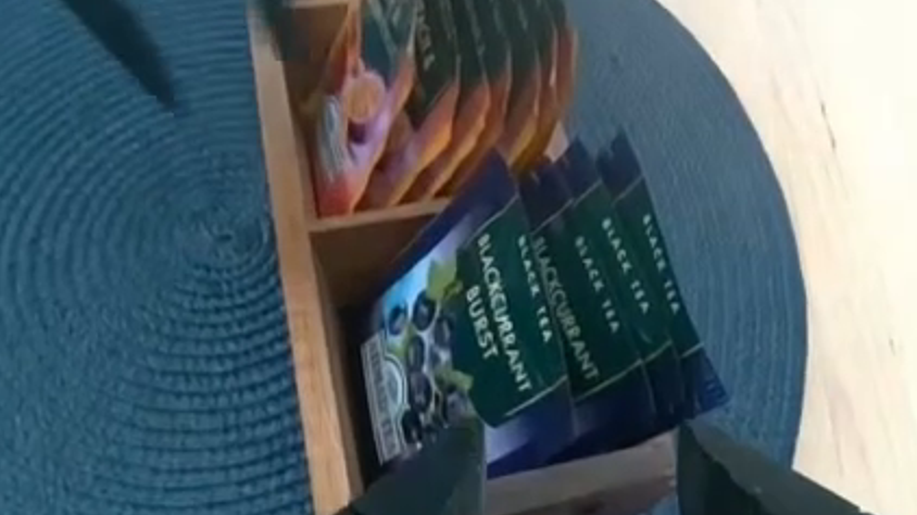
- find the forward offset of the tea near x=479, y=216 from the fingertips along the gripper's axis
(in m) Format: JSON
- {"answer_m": 0.064}
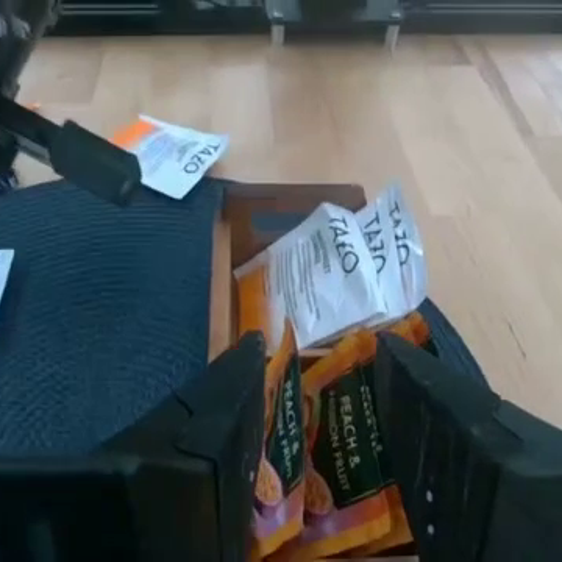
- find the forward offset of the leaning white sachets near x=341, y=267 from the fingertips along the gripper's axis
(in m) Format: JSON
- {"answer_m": 0.118}
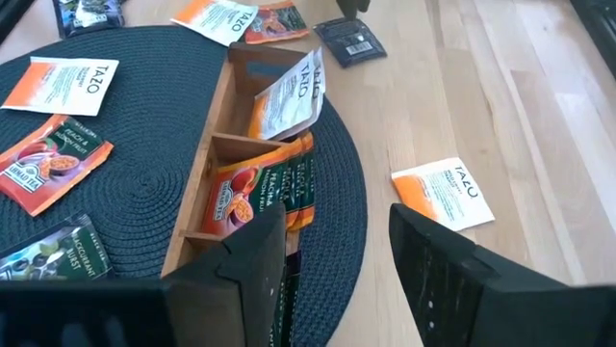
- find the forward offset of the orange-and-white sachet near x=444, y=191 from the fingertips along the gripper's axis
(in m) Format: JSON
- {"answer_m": 0.169}
